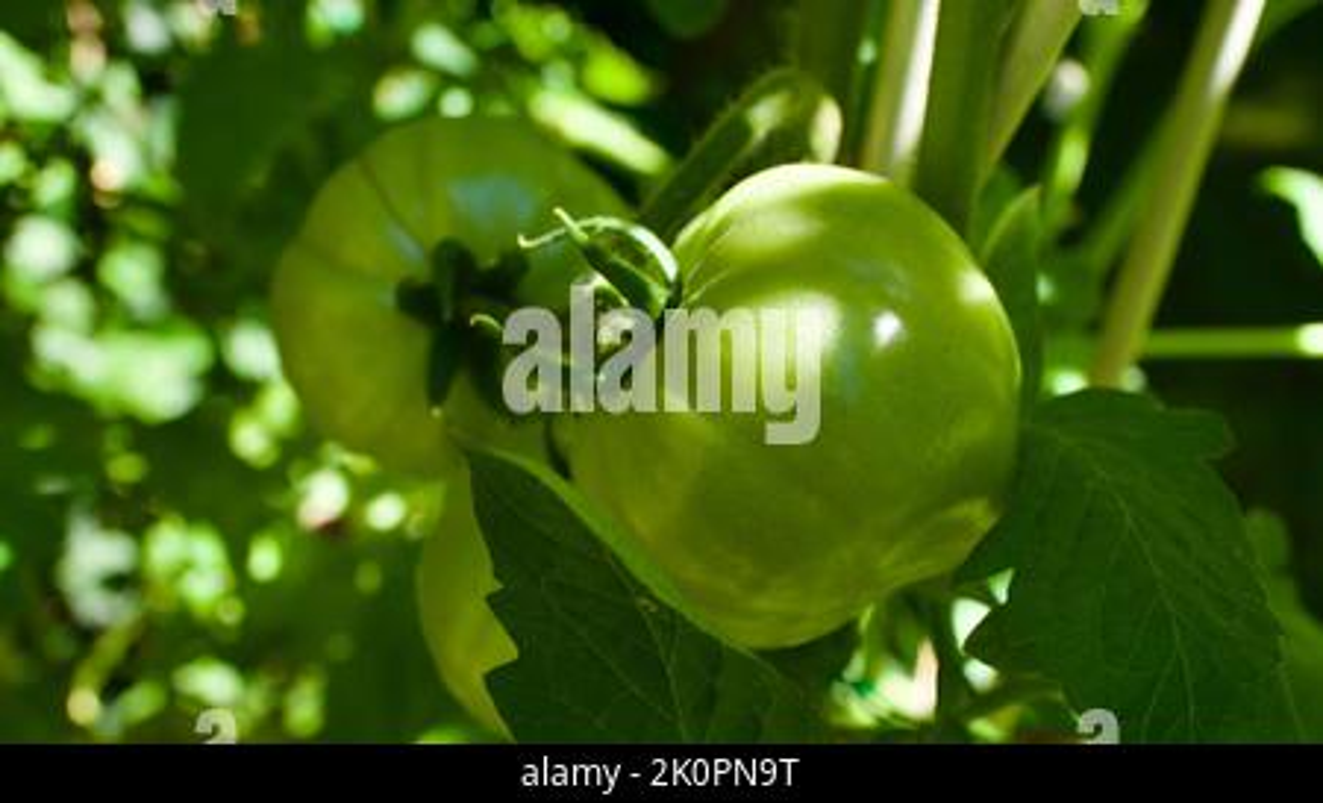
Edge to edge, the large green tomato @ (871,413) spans 0.071 m.
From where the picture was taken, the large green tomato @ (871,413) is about 0.432 m away.
